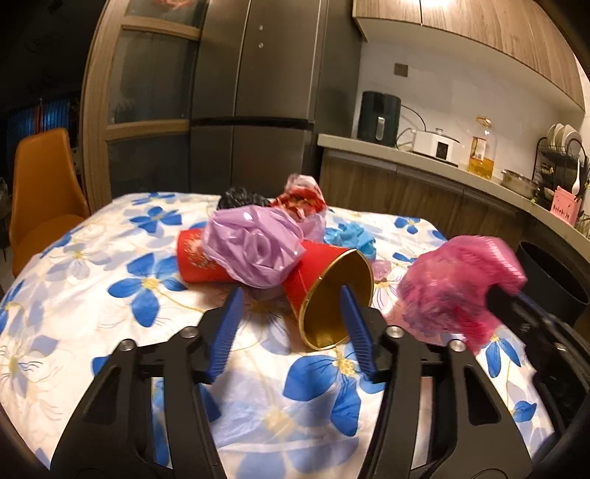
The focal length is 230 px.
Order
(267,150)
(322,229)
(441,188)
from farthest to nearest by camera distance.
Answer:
(267,150) → (441,188) → (322,229)

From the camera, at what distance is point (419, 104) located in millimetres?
1030

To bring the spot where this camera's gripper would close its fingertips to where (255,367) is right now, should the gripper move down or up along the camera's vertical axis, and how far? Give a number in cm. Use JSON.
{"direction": "down", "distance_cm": 6.1}

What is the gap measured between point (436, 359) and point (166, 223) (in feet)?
1.185

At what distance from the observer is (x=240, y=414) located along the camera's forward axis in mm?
104

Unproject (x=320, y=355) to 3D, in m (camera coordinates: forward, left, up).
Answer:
(0.156, -0.021, -0.094)

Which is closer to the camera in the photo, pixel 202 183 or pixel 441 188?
pixel 441 188

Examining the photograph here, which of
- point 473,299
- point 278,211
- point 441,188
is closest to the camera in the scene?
point 473,299

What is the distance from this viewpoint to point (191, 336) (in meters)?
0.073

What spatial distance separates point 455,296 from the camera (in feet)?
0.359

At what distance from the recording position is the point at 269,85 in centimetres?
75.9

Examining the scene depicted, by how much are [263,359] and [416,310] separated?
0.119 m

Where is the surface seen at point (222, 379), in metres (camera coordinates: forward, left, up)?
(0.125, 0.048, -0.099)

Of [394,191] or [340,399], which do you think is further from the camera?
[394,191]

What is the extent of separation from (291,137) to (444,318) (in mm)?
821

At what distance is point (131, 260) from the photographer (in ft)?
0.708

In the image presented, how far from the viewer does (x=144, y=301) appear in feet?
0.557

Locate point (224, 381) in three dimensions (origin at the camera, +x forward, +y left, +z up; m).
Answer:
(0.125, 0.047, -0.100)

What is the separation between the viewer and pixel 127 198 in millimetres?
422

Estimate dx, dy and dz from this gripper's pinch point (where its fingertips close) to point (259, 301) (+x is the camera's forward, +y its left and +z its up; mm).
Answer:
(73, 31, -28)

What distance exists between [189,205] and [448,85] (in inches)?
59.50

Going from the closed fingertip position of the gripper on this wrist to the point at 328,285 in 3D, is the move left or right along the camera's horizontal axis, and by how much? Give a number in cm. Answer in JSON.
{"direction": "right", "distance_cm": 2.9}

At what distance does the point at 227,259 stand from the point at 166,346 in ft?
0.320

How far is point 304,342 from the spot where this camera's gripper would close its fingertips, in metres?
0.054

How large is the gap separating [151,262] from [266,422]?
0.208 m

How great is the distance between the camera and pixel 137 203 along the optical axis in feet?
1.251

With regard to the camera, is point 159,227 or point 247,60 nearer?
point 159,227
